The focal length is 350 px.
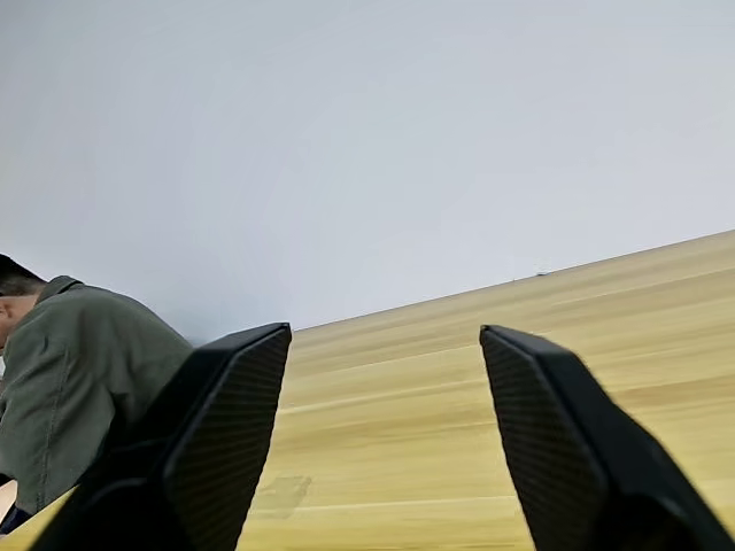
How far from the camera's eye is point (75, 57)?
0.882m

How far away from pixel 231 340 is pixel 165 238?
42.55 inches

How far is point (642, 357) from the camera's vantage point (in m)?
0.399

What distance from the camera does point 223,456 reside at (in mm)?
65

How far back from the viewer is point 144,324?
0.766 meters

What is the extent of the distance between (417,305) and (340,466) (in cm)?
53.7

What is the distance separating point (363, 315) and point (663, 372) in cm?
64.7

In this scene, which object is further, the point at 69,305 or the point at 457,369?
the point at 69,305

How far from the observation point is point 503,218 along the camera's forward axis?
31.24 inches

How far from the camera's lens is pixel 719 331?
403mm

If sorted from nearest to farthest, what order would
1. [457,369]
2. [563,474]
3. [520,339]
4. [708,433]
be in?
[563,474] < [520,339] < [708,433] < [457,369]

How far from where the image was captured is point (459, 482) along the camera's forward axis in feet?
0.975

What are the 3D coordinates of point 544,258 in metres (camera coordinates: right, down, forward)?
(0.398, -0.091, 0.802)

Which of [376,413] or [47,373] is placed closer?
[376,413]

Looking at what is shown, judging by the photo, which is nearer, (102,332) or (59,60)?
(102,332)

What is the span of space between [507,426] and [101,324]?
0.827 metres

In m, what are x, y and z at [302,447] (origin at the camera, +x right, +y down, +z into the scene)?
(-0.082, 0.175, 0.410)

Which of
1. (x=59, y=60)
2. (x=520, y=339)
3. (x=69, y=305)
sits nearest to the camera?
(x=520, y=339)

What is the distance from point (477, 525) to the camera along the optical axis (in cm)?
25.5

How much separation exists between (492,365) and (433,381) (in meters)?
0.401

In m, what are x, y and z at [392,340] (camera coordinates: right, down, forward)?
(0.038, 0.081, 0.667)

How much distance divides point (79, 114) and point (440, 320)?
1095 mm

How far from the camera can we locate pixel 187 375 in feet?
0.224
